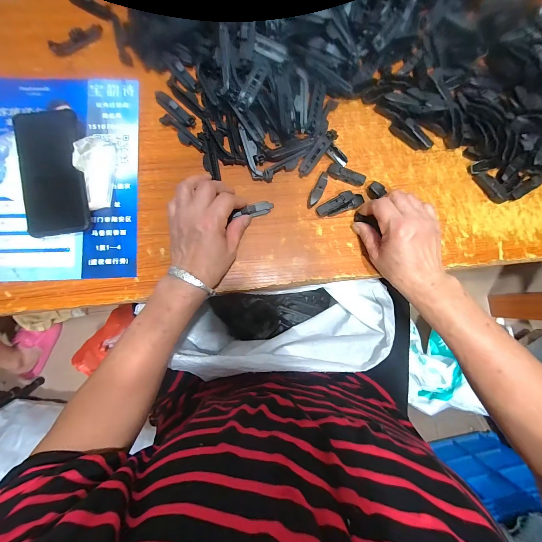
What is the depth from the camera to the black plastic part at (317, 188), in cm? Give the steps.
Opposite edges: (327, 174), (307, 208)
Physical size across the view ≈ 5.5 cm
Apparent size = √((327 − 307)² + (208 − 174)²) = 39 px
Focal length ≈ 270 px
Depth = focal length × physical size / apparent size = 270 × 5.5 / 39 = 38.1 cm
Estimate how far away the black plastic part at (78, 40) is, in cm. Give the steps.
Opposite edges: (51, 51), (101, 27)
Physical size across the view ≈ 8.0 cm
Apparent size = √((101 − 51)² + (51 − 27)²) = 55 px
Depth = focal length × physical size / apparent size = 270 × 8.0 / 55 = 39.3 cm
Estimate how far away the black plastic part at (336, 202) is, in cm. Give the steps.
Opposite edges: (315, 211), (362, 196)
Physical size across the view ≈ 6.8 cm
Apparent size = √((362 − 315)² + (211 − 196)²) = 49 px
Depth = focal length × physical size / apparent size = 270 × 6.8 / 49 = 37.5 cm
